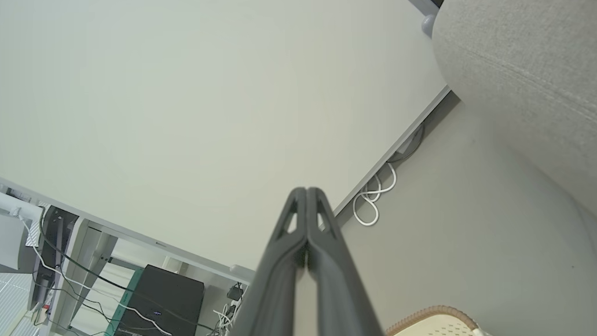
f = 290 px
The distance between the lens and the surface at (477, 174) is 60.3 cm.
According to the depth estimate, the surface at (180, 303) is 196.8 cm from the camera.
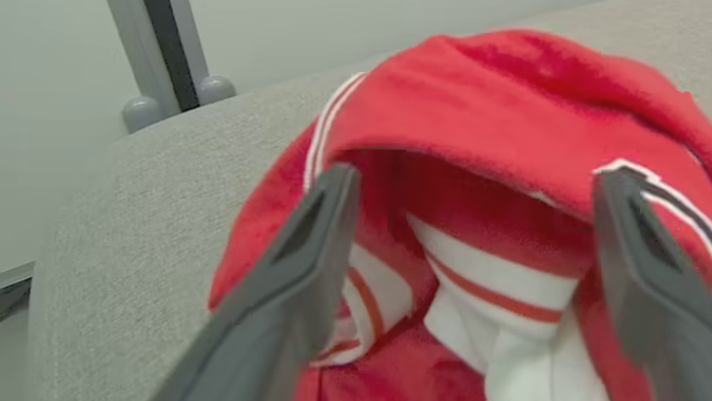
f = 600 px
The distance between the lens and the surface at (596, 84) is 14.0 cm.
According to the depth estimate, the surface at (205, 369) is 7.4 cm from the camera.
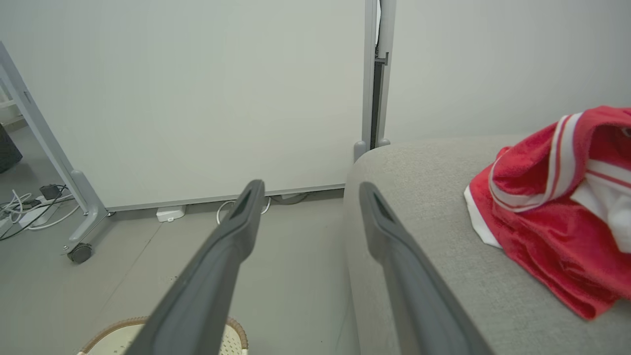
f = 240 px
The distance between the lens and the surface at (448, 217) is 29.4 cm.
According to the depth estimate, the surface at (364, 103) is 72.6 cm from the camera.
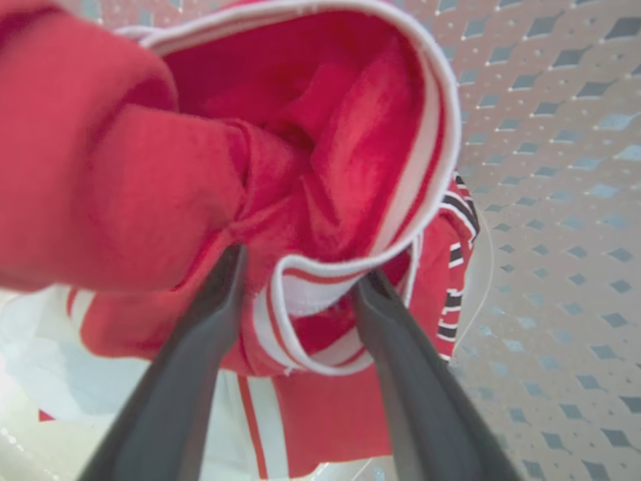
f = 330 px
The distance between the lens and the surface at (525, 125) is 11.6 cm.
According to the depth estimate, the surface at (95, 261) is 5.6 cm from the camera.
